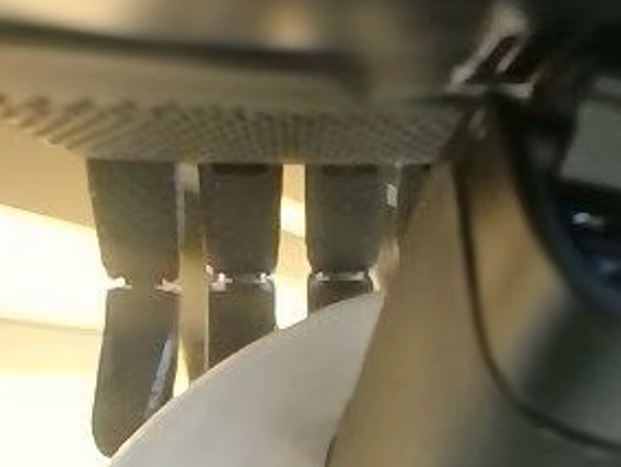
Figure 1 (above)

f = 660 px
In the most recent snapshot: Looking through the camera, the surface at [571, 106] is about 5.6 cm away.
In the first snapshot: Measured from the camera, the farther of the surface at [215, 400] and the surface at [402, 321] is the surface at [215, 400].
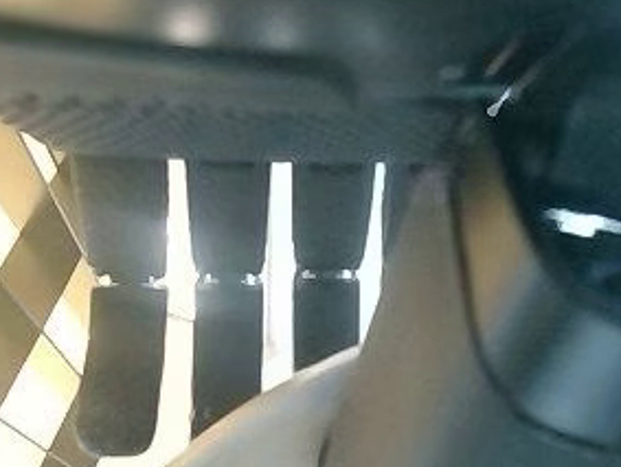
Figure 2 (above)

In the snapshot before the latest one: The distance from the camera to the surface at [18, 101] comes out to 7.1 cm.
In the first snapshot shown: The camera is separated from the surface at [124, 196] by 12.4 cm.
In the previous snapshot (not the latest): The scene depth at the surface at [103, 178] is 12.1 cm.
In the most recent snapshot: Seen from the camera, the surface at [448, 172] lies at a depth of 6.6 cm.
